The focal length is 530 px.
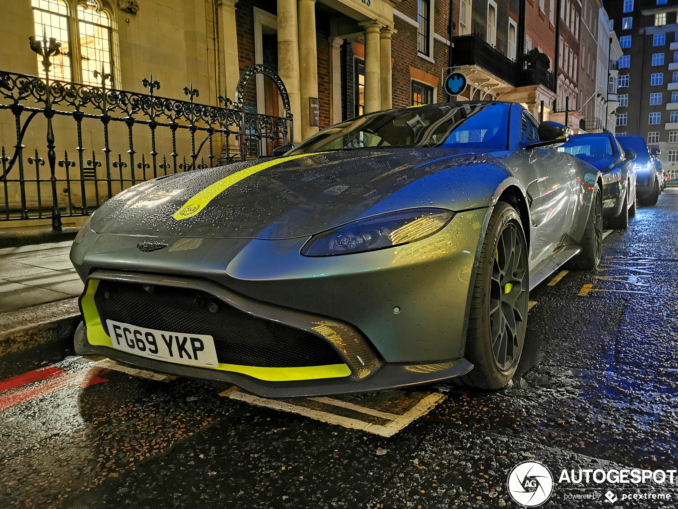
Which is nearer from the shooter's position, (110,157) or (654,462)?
(654,462)

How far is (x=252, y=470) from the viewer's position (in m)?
1.68

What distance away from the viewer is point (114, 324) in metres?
2.06

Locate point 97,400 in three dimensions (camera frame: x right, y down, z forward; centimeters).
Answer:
(-106, 64, 230)

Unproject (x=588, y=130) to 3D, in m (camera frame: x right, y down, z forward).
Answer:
(4.84, -2.41, 10.23)

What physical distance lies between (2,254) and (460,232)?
17.0 ft

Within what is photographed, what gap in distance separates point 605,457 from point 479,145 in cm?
174

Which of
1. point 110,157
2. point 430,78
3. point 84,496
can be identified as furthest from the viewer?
point 430,78

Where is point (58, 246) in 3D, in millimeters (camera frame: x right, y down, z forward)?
(-3197, -91, 5988)

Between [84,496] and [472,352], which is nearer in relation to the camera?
[84,496]

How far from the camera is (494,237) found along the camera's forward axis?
6.93ft

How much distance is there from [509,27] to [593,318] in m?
25.0

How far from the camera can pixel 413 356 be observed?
181cm

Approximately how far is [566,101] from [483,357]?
114 ft

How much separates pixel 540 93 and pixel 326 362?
27.5m

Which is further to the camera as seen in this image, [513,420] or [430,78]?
[430,78]

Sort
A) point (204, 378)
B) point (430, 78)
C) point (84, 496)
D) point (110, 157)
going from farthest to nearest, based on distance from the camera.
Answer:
point (430, 78) → point (110, 157) → point (204, 378) → point (84, 496)

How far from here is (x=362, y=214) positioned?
187 cm

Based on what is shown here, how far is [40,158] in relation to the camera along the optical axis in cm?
573

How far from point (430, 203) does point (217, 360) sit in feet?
3.11

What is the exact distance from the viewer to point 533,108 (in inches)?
1037

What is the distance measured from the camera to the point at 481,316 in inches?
78.2

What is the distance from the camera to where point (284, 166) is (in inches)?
109
